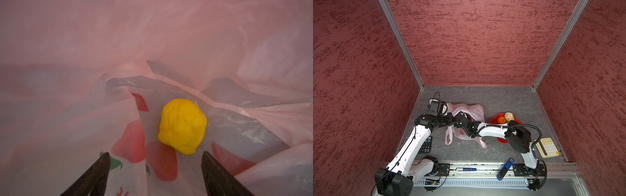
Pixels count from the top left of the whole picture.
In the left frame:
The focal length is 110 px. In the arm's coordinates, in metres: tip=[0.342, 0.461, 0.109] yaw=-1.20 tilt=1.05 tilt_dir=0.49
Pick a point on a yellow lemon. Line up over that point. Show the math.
Yellow lemon: at (182, 126)
Going straight down, the gripper lands at: (166, 163)
Gap right in the picture ≈ 0.030 m
Gap up in the picture ≈ 0.037 m
Picture right, in the arm's axes = (cos(yaw), sin(yaw)) = (cos(-1.20), sin(-1.20)) = (0.362, -0.932)
Picture up, in the arm's axes = (-sin(yaw), cos(yaw)) = (0.932, 0.362)
Move = gap right · picture right + gap up · picture up = 0.030 · (0.362, -0.932) + 0.037 · (0.932, 0.362) = (0.045, -0.015) m
New position = tip + move = (0.342, 0.461) + (0.045, -0.015) = (0.387, 0.446) m
Distance to move = √(0.045² + (-0.015)²) = 0.047 m
Lined up to begin with (within 0.02 m)? 0.047 ≥ 0.02, so no
